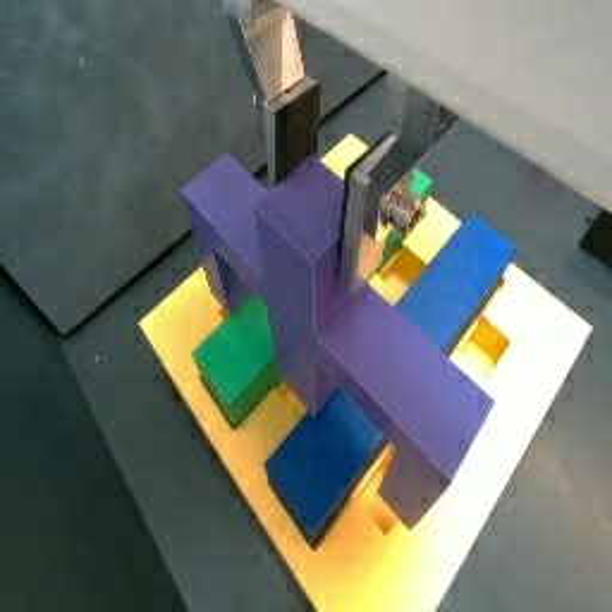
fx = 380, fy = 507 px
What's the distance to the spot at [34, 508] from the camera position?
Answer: It's about 192 millimeters away.
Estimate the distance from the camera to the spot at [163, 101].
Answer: Maybe 351 millimeters.
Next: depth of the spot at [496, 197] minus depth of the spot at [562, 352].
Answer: The spot at [496, 197] is 136 millimeters farther back.
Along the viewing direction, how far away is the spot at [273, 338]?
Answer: Roughly 200 millimeters from the viewpoint.
